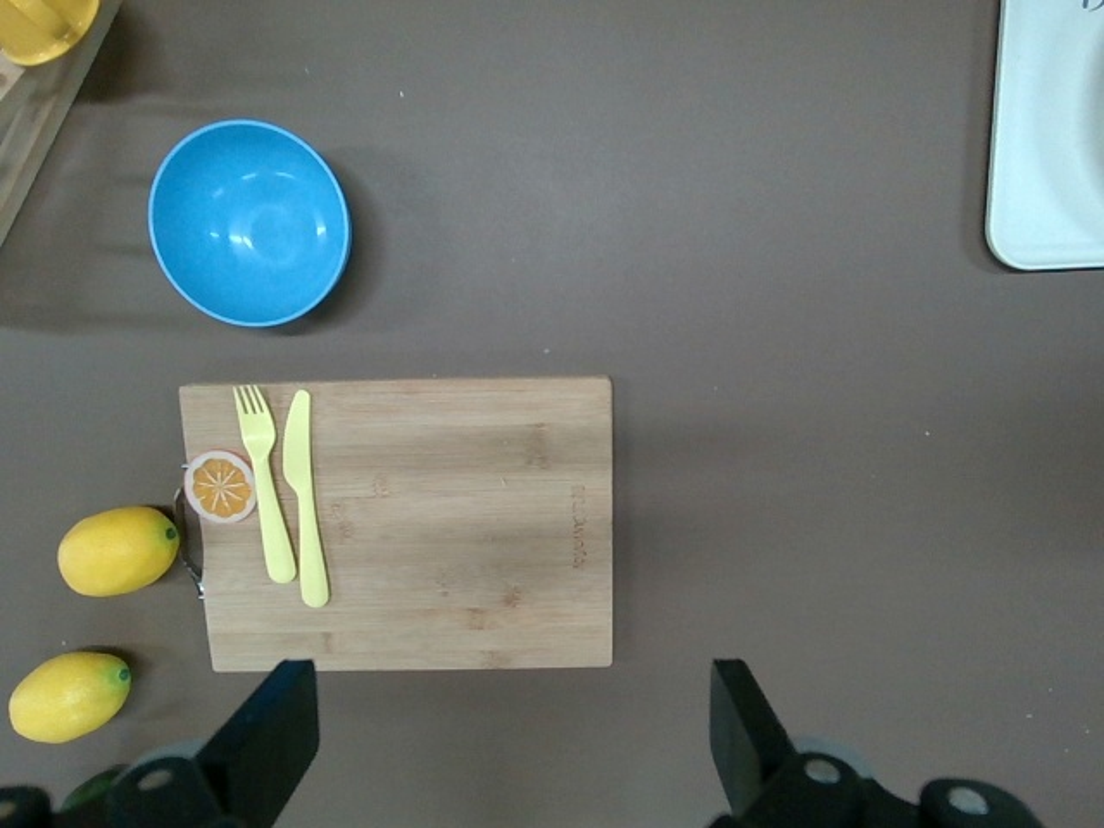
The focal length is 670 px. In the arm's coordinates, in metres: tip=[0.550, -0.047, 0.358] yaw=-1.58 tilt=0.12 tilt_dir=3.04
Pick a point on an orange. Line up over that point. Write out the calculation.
Orange: pixel (219, 487)
Where the gripper would land: (548, 409)
Offset right in the image ≈ -0.256 m
Offset up in the image ≈ -0.056 m
Image right, in the arm's axes = (cos(yaw), sin(yaw)) = (cos(-1.58), sin(-1.58)) = (-0.009, -1.000)
Image up, in the arm's axes = (-sin(yaw), cos(yaw)) = (1.000, -0.009)
Move = offset right × image right + offset up × image up = -0.256 × (-0.009, -1.000) + (-0.056) × (1.000, -0.009) = (-0.054, 0.257) m
Target = tip + move = (0.550, -0.047) + (-0.054, 0.257) = (0.496, 0.210) m
Length of the move = √((-0.054)² + 0.257²) = 0.263 m
Lined up before moving (within 0.02 m)? 0.263 ≥ 0.02, so no
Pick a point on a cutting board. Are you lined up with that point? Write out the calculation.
Cutting board: pixel (466, 490)
Where the gripper would land: (548, 409)
Offset right in the image ≈ -0.065 m
Offset up in the image ≈ -0.064 m
Image right, in the arm's axes = (cos(yaw), sin(yaw)) = (cos(-1.58), sin(-1.58)) = (-0.009, -1.000)
Image up, in the arm's axes = (-sin(yaw), cos(yaw)) = (1.000, -0.009)
Move = offset right × image right + offset up × image up = -0.065 × (-0.009, -1.000) + (-0.064) × (1.000, -0.009) = (-0.063, 0.066) m
Target = tip + move = (0.550, -0.047) + (-0.063, 0.066) = (0.487, 0.019) m
Length of the move = √((-0.063)² + 0.066²) = 0.091 m
Lined up (within 0.02 m)? 0.091 ≥ 0.02, so no
